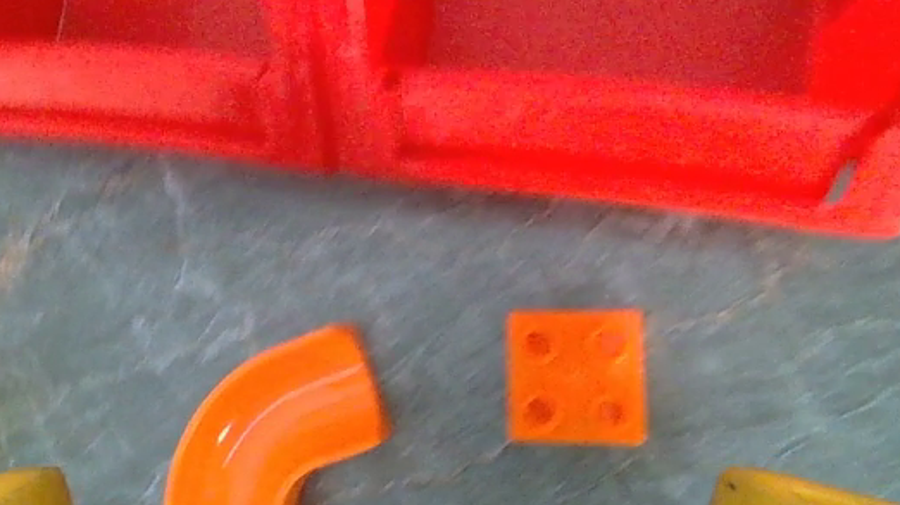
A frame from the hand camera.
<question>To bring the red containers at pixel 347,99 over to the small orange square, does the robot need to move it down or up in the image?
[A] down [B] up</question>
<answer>A</answer>
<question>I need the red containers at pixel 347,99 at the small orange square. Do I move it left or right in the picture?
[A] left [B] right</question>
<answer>B</answer>
